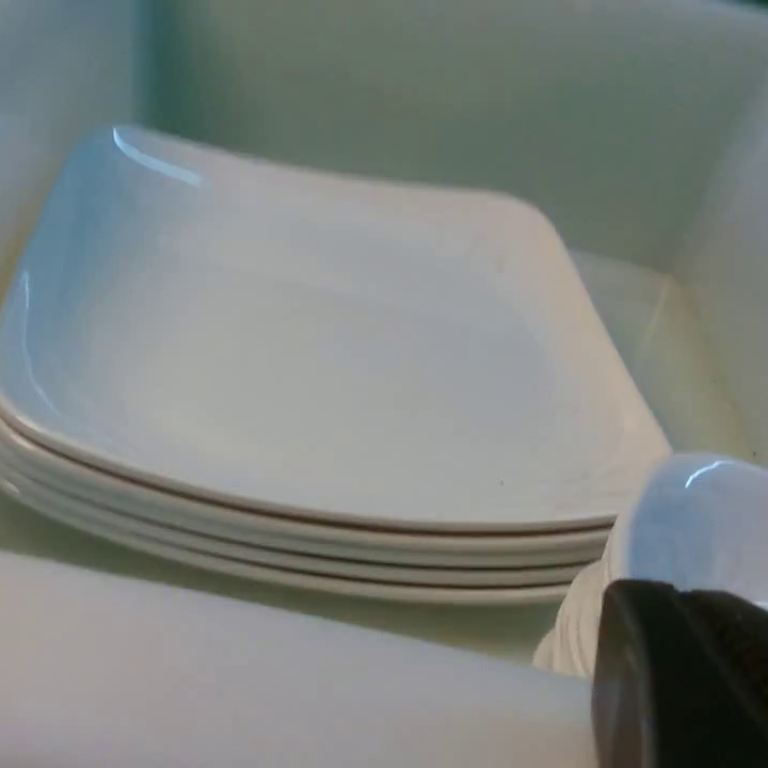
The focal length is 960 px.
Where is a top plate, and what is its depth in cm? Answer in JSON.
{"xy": [300, 342], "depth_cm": 38.7}
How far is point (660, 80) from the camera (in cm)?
51.5
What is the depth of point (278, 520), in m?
0.290
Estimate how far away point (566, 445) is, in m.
0.356
